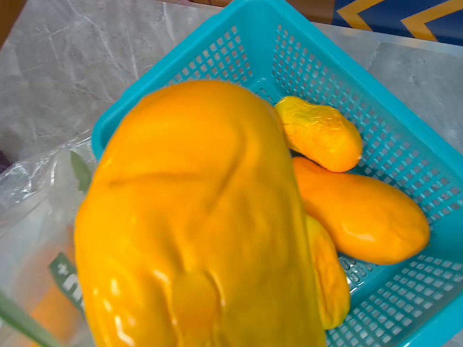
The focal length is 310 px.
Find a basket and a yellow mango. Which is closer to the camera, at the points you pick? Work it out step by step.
Basket: pixel (258, 47), depth ≈ 38.6 cm
Yellow mango: pixel (324, 138), depth ≈ 31.5 cm
Compare the depths: 31.5 < 38.6
Closer: yellow mango
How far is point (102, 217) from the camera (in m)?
0.063
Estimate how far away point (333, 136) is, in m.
0.311
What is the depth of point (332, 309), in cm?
29.8
